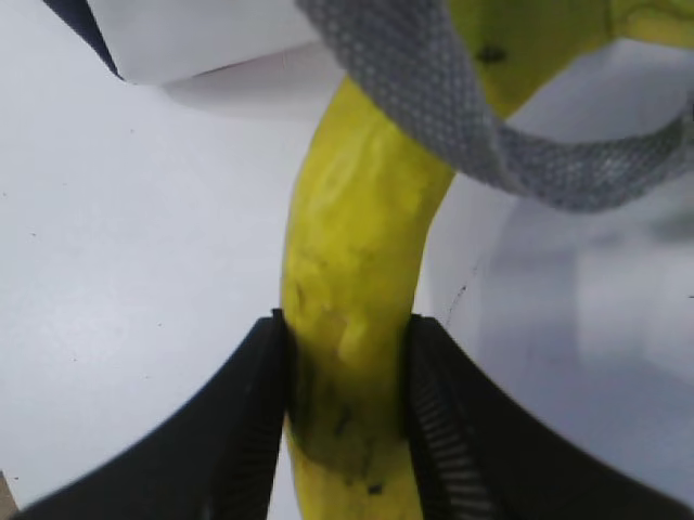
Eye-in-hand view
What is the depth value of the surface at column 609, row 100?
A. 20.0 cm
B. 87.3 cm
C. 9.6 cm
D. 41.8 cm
A.
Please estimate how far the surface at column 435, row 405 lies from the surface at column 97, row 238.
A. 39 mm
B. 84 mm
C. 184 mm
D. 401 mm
C.
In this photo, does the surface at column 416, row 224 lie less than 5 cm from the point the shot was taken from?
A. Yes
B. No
B.
